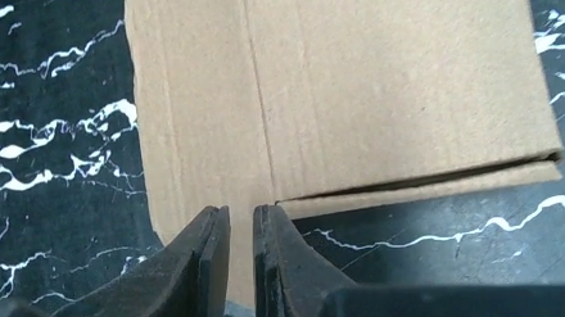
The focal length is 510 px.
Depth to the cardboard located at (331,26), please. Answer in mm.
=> Looks like 173 mm.
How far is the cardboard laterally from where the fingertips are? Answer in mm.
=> For the cardboard: 32 mm to the right.
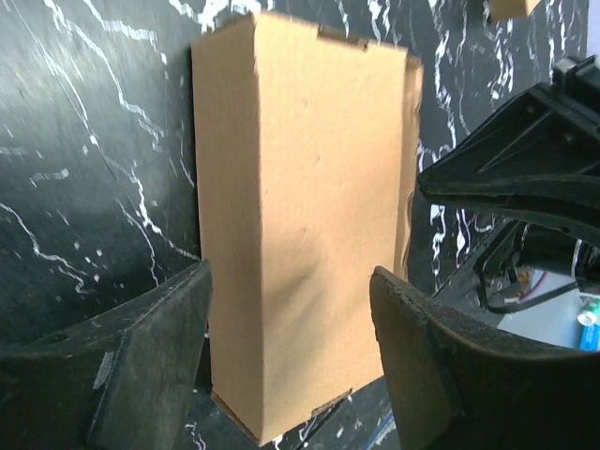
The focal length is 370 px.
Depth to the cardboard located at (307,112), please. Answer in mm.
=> Looks like 148 mm.
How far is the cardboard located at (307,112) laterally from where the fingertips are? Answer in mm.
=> For the cardboard located at (307,112): 7 mm to the right.
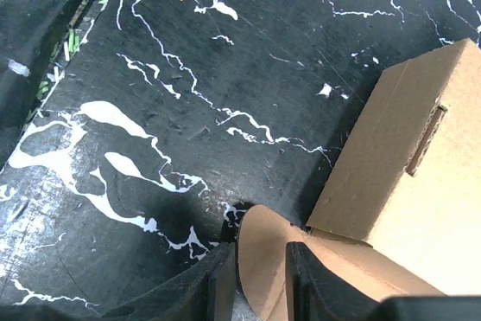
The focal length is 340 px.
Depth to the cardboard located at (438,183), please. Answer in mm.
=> Looks like 128 mm.
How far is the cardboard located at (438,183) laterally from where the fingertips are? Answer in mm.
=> For the cardboard located at (438,183): 69 mm to the right.
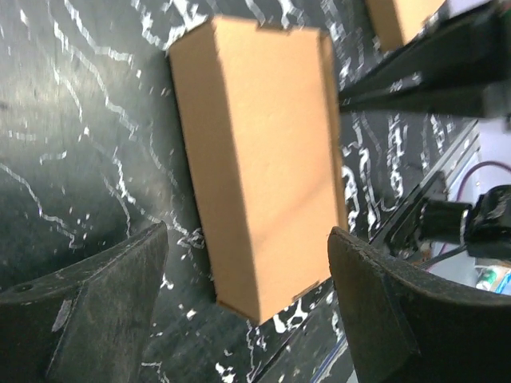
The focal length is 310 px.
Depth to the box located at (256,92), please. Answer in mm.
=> Looks like 182 mm.
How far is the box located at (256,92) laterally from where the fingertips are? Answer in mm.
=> For the box located at (256,92): 5 mm to the right.
